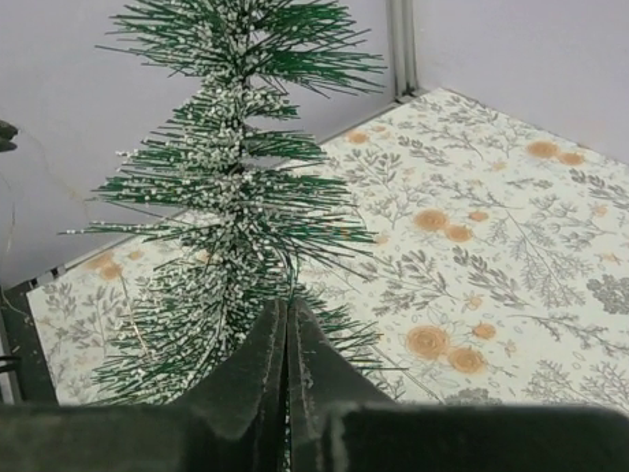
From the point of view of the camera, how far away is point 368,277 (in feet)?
1.967

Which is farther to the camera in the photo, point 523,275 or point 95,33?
point 95,33

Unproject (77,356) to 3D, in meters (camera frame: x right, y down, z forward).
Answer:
(-0.262, 0.133, 0.576)

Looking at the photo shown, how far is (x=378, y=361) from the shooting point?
51.4cm

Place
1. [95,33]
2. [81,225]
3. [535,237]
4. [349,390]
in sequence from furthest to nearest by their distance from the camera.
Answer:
[81,225] → [95,33] → [535,237] → [349,390]

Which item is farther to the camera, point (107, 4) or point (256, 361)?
point (107, 4)

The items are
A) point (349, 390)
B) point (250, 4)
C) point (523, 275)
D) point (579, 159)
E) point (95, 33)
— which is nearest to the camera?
point (349, 390)

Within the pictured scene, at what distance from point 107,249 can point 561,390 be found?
0.576 meters

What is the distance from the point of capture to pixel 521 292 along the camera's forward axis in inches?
21.67

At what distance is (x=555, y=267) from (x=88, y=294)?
53.9 centimetres

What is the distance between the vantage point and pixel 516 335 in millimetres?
512

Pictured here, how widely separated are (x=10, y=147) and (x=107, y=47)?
0.447 m

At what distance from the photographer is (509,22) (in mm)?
721

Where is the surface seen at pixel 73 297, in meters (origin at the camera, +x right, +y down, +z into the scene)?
(-0.300, 0.077, 0.650)

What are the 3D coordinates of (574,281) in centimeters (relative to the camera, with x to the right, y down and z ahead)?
(26.4, 4.6, 55.1)

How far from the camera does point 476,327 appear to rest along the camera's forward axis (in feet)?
1.724

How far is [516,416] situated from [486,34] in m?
0.821

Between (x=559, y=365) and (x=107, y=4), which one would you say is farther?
(x=107, y=4)

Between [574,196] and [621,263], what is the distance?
11.6cm

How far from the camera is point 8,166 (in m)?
0.667

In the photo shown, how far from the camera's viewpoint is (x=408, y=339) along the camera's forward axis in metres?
0.526

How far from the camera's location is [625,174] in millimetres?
662

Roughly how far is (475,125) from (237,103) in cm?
71.4
